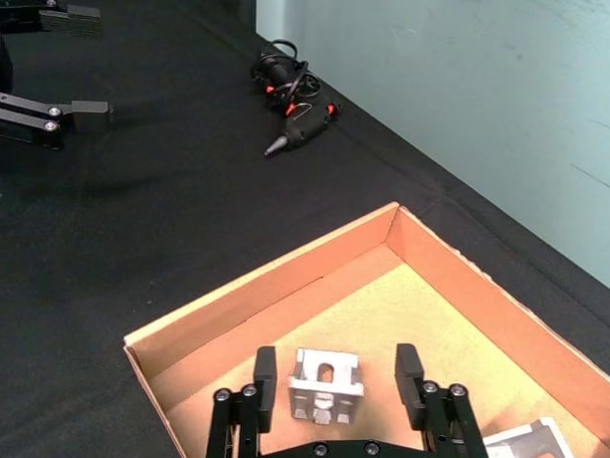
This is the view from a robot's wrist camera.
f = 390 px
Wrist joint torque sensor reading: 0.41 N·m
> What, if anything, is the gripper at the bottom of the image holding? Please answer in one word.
Nothing
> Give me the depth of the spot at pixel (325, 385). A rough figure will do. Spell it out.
one hundred ninety-two millimetres
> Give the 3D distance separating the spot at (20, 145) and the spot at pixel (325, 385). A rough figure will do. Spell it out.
three hundred sixteen millimetres
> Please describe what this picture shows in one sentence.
A black two-fingered gripper is positioned over an open cardboard box containing a small silver-grey object, on a black surface where a black tool with a coiled cord lies near a pale blue-grey wall.
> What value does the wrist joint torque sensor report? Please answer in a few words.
0.41 N·m
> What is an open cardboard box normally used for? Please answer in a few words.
Storing or carrying items
